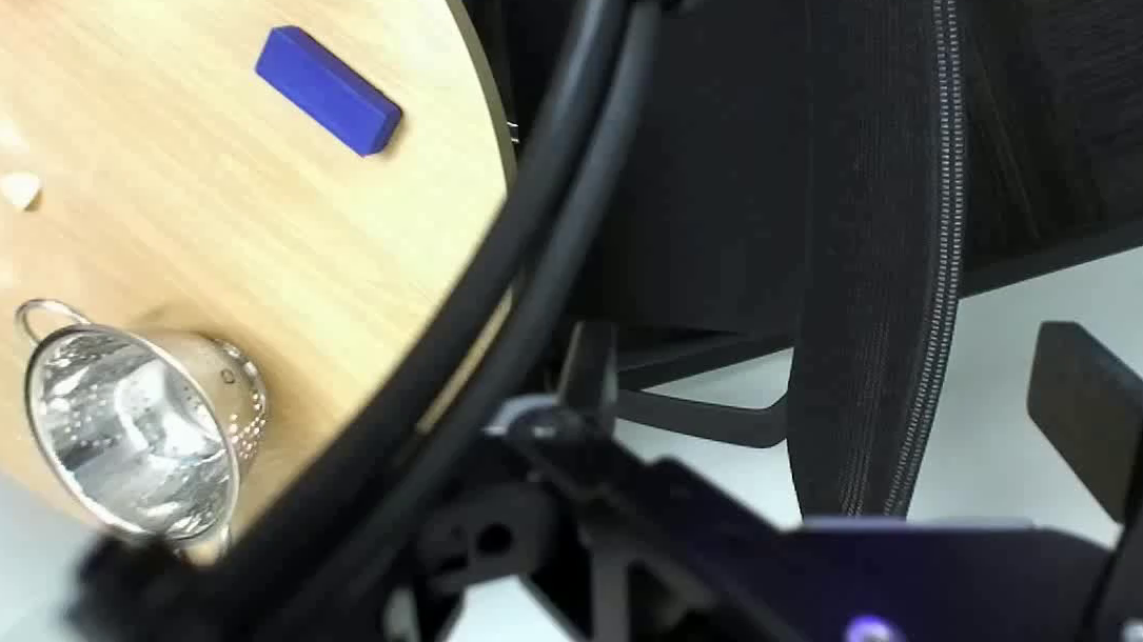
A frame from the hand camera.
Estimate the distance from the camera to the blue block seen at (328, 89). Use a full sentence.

Relative to the camera, the blue block seen at (328, 89) sits at a depth of 66.8 cm.

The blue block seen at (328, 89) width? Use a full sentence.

A grasp on the blue block seen at (328, 89) requires a jaw opening of about 5.6 cm.

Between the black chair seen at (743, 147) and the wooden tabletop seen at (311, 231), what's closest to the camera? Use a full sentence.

Weighing the black chair seen at (743, 147) against the wooden tabletop seen at (311, 231) for camera distance, the nearer is the wooden tabletop.

